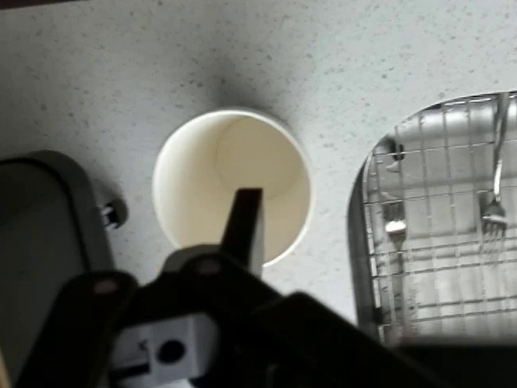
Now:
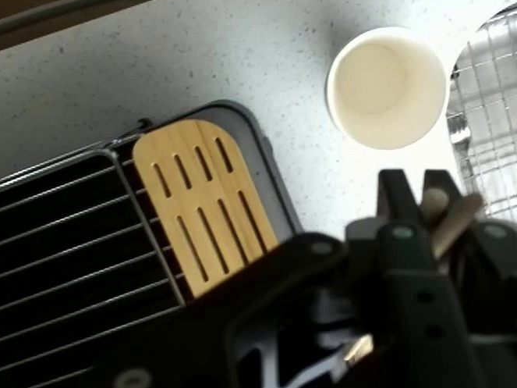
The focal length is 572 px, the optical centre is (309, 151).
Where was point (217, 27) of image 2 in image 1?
[83, 58]
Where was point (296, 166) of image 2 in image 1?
[153, 243]
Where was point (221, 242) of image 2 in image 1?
out of view
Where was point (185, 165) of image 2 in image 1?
out of view
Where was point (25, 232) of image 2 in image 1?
out of view
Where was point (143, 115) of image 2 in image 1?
out of view
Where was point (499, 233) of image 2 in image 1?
on the gripper
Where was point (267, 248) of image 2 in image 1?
out of view
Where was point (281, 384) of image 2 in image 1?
on the gripper
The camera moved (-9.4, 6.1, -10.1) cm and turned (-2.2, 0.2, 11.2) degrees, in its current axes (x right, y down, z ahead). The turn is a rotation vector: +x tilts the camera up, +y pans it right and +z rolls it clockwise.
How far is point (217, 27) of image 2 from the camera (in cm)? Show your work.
Match in image 1: (83, 58)
Lens distortion: small
Corrected for the turn = (83, 58) rotated by (2.2, -0.2, -11.2) degrees = (63, 82)
Disparity in x = 63 - 217 = -154 px
Pixels from centre = 63 - 309 = -246 px
Depth = (focal length * move right - pixels from centre * move ahead) / disparity = (572 * (-9.4) - (-246) * (-10.1)) / (-154) = (-5376.8 - 2484.6) / (-154) = -7861.4 / (-154) = 51.0 cm
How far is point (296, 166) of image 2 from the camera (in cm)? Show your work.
Match in image 1: (153, 243)
Lens distortion: small
Corrected for the turn = (153, 243) rotated by (2.2, -0.2, -11.2) degrees = (170, 249)
Disparity in x = 170 - 296 = -126 px
Pixels from centre = 170 - 309 = -139 px
Depth = (focal length * move right - pixels from centre * move ahead) / disparity = (572 * (-9.4) - (-139) * (-10.1)) / (-126) = (-5376.8 - 1403.9) / (-126) = -6780.7 / (-126) = 53.8 cm
